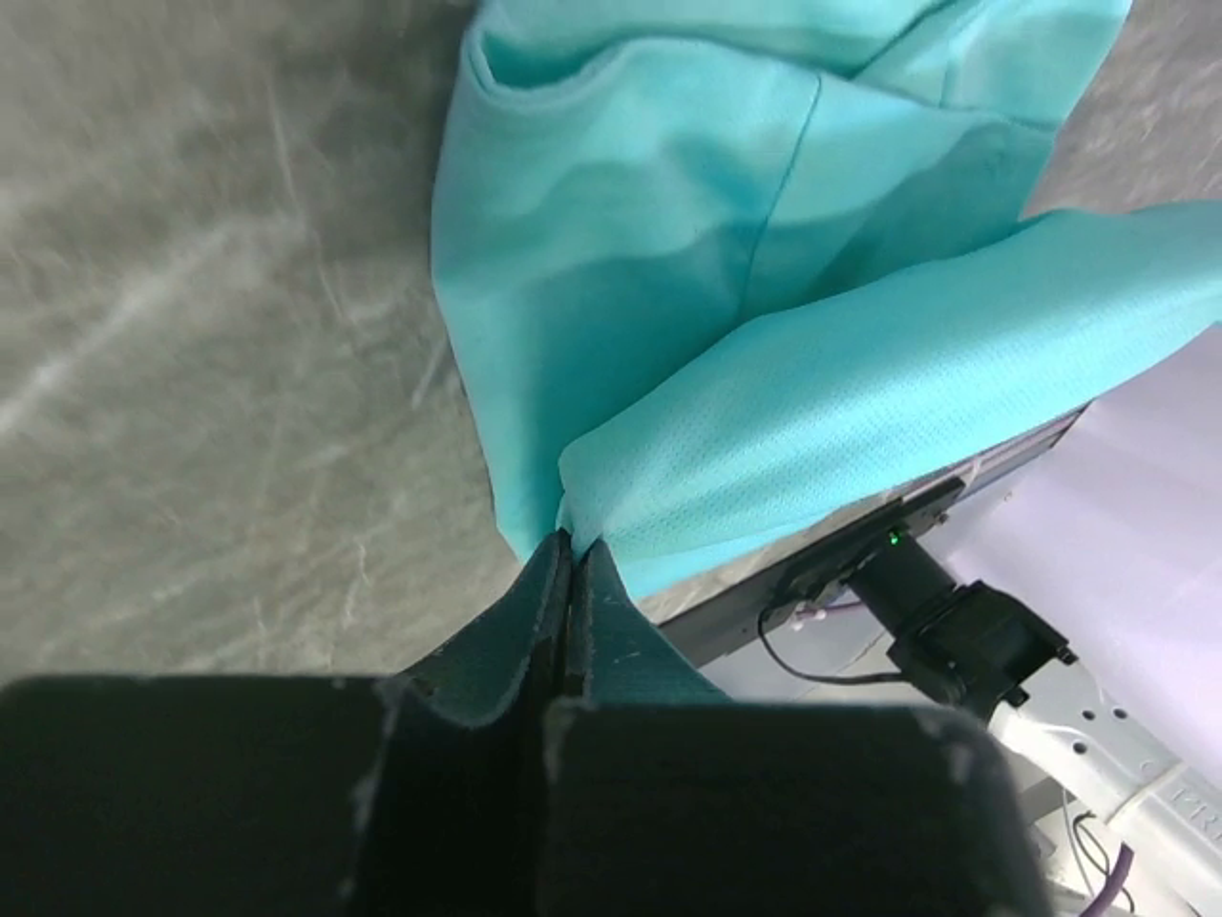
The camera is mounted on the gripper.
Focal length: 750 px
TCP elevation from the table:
0.07 m.
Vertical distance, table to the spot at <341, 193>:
0.00 m.
